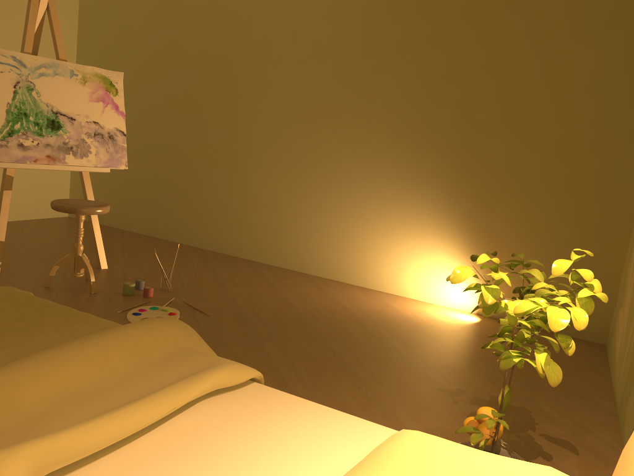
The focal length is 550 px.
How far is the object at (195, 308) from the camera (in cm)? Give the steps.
Edges: (183, 301), (209, 316)
Physical size: about 18.8 cm
Size in the image = sqrt((209 - 183)^2 + (316 - 301)^2) = 30 px
Depth = focal length * physical size / size in the image = 550 * 18.8 / 30 = 344.7 cm
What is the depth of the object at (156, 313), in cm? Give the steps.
Edges: (126, 315), (179, 311)
Physical size: about 30.7 cm
Size in the image = sqrt((179 - 126)^2 + (315 - 311)^2) = 53 px
Depth = focal length * physical size / size in the image = 550 * 30.7 / 53 = 318.6 cm
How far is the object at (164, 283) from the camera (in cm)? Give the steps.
Edges: (172, 268), (171, 291)
Physical size: about 15.9 cm
Size in the image = sqrt((172 - 171)^2 + (291 - 268)^2) = 23 px
Depth = focal length * physical size / size in the image = 550 * 15.9 / 23 = 380.2 cm
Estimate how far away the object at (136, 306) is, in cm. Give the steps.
Edges: (117, 312), (151, 300)
Physical size: about 21.5 cm
Size in the image = sqrt((151 - 117)^2 + (312 - 300)^2) = 36 px
Depth = focal length * physical size / size in the image = 550 * 21.5 / 36 = 328.5 cm
